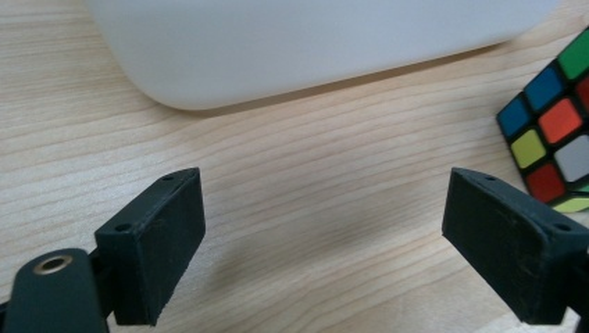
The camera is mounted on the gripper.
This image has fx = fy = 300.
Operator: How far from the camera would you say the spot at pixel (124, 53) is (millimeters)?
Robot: roughly 113 mm
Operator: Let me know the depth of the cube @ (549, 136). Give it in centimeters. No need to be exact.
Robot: roughly 13 cm
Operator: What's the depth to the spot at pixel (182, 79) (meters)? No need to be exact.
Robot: roughly 0.12 m
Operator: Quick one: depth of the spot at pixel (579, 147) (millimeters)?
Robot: roughly 116 mm
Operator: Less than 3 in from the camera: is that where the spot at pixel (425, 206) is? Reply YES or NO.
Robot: NO
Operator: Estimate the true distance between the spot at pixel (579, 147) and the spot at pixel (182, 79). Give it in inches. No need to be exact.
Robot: roughly 6 in
